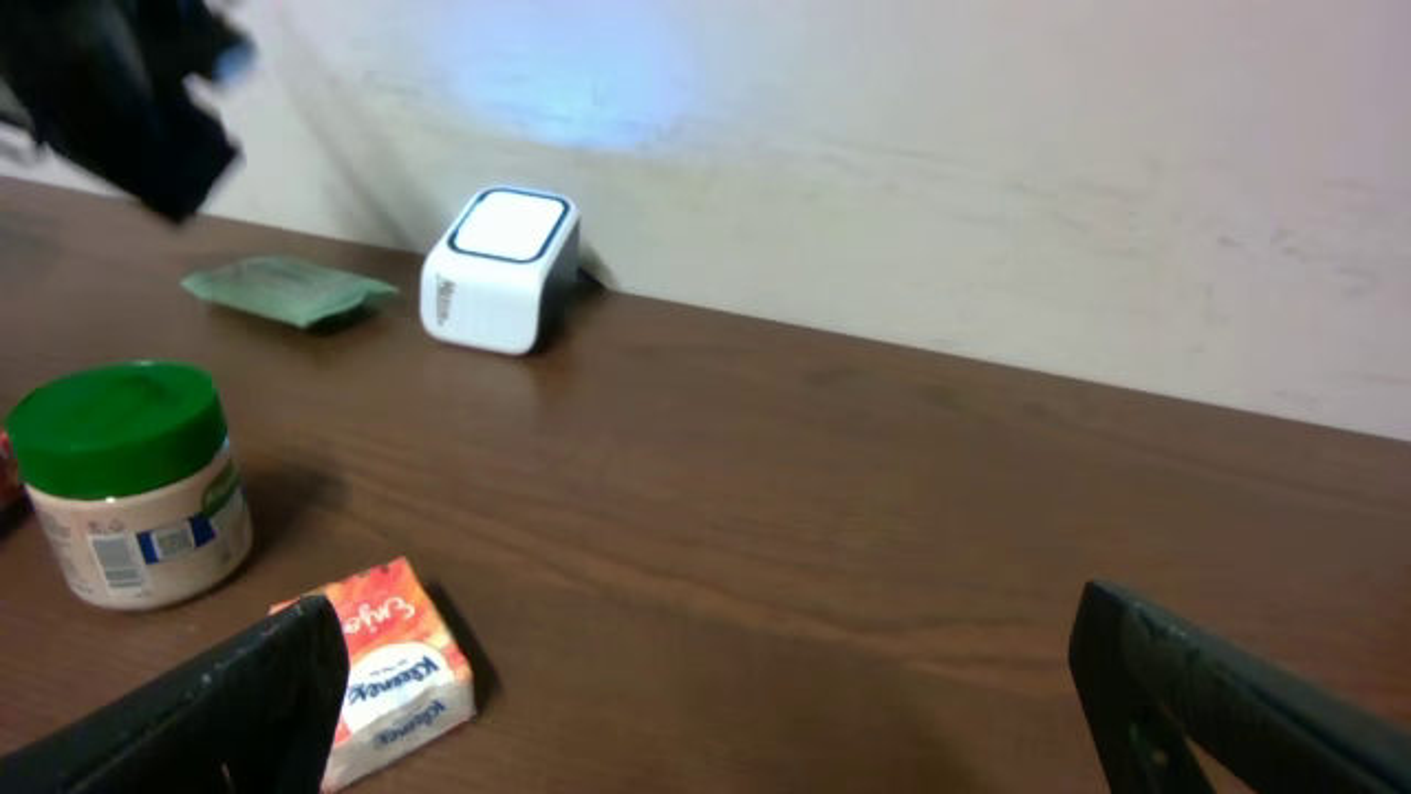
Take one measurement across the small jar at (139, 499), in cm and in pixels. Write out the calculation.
Actual span: about 9.8 cm
Opposite edges: (99, 368), (171, 602)
Apparent span = sqrt((171 - 99)^2 + (602 - 368)^2) = 245 px
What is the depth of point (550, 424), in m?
0.439
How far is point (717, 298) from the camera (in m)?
0.621
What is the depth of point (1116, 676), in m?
0.087
